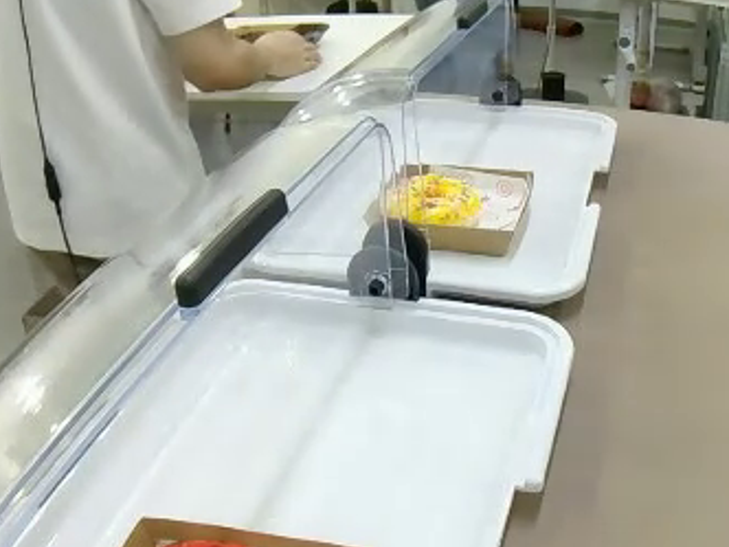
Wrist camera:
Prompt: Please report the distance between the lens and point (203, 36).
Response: 96.4 cm or so.

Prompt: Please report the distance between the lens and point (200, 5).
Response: 91.6 cm or so.

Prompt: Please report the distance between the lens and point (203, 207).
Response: 43.8 cm or so.

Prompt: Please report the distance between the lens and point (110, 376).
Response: 29.5 cm or so.

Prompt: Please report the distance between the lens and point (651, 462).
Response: 48.6 cm or so.

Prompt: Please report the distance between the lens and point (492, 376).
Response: 56.4 cm or so.

